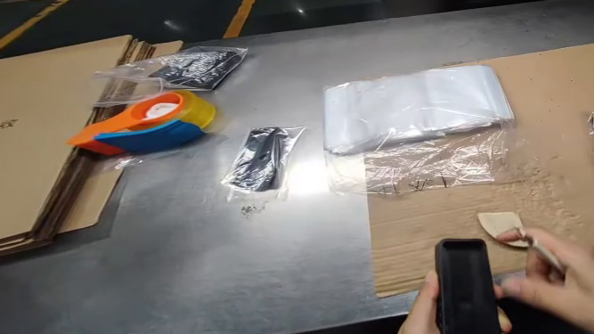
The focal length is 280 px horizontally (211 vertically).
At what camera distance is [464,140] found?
38.0cm

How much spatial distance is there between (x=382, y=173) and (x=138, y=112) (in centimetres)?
44.6

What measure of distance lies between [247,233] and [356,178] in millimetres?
165

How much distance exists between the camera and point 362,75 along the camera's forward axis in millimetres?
545

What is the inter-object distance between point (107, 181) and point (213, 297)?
326 millimetres

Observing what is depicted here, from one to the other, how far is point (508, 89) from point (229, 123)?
51.3cm

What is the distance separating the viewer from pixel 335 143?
47.6cm

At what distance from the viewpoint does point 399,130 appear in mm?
420

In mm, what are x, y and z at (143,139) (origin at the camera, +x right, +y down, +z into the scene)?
(-230, -72, 635)

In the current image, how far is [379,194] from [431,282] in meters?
0.177

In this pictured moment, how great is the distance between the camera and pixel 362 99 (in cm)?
47.4

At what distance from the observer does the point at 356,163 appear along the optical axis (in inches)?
18.10

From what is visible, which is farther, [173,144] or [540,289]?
[173,144]

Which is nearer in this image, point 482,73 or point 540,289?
point 540,289

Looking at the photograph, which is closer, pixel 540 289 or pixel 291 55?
pixel 540 289

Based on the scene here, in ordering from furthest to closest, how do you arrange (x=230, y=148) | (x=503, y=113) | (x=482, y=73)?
(x=230, y=148) → (x=482, y=73) → (x=503, y=113)

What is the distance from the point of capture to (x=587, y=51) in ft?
1.080

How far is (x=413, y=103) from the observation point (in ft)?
1.363

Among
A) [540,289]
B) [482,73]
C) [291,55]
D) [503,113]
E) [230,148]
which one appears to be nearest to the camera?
[540,289]

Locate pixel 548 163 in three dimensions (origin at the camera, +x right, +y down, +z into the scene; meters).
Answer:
(0.333, 0.014, 0.317)

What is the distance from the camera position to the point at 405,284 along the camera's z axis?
36.3 centimetres

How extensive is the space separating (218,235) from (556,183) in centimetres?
47.4

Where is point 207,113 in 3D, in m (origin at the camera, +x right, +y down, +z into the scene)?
(-0.155, -0.135, 0.641)
